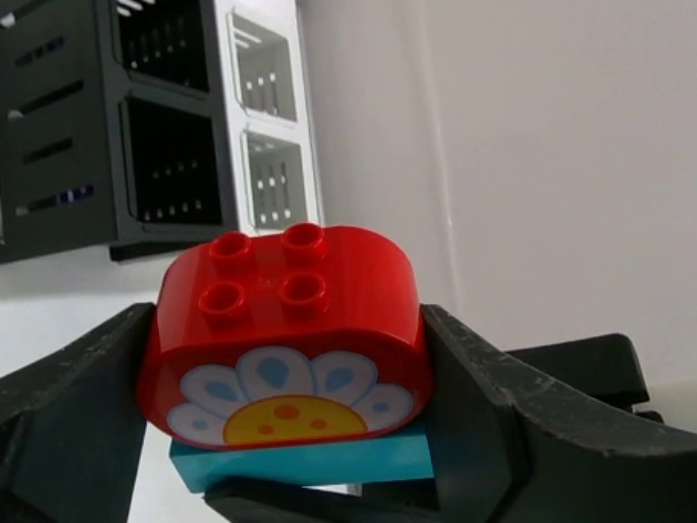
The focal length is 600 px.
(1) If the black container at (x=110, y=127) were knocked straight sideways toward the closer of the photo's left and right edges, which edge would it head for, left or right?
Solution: left
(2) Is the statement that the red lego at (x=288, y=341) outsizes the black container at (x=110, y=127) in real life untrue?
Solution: yes
